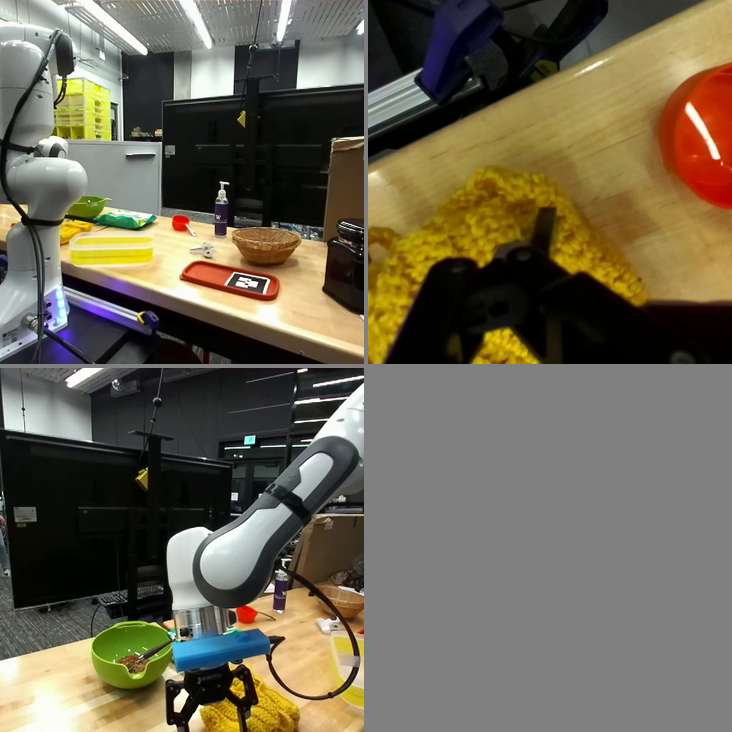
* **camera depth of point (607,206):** 19.7 cm.
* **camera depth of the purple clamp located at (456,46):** 24.3 cm.
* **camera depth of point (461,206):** 17.6 cm.
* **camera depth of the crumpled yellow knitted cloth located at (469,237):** 16.3 cm.
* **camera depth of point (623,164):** 19.5 cm.
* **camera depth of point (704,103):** 18.2 cm.
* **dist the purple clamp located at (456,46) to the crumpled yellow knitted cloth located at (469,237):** 13.8 cm.
